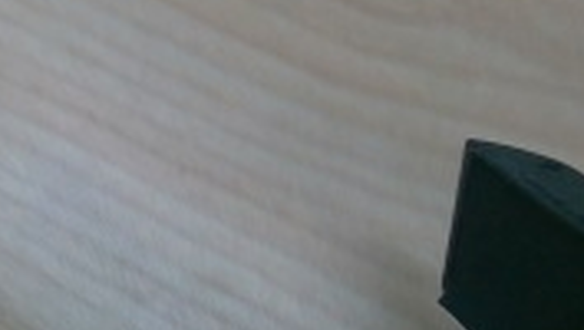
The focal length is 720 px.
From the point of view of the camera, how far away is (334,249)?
0.123 m

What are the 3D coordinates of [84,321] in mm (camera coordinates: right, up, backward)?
(-33, -25, -111)

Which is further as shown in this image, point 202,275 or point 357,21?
point 357,21

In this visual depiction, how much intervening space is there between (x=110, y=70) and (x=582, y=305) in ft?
0.286

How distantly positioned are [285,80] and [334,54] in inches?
0.44

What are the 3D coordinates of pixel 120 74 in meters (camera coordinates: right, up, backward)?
(-0.032, 0.017, -0.132)

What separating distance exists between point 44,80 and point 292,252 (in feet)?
0.182

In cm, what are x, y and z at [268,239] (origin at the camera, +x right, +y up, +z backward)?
(-0.4, -1.2, -12.2)

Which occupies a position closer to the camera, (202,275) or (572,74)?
(202,275)

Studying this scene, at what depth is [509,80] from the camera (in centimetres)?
14.2

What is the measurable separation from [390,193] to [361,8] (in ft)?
0.129

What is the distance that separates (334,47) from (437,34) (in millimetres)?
20

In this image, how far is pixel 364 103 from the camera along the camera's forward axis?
0.136m

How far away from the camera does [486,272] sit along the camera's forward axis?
93 mm

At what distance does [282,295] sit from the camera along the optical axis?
4.63 inches

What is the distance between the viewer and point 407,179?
0.130 metres

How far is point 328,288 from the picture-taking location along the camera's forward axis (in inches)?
4.70

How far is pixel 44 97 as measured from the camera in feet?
0.418

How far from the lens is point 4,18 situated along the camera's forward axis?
134mm

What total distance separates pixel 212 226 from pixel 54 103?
1.48 inches

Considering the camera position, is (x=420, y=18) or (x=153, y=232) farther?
(x=420, y=18)
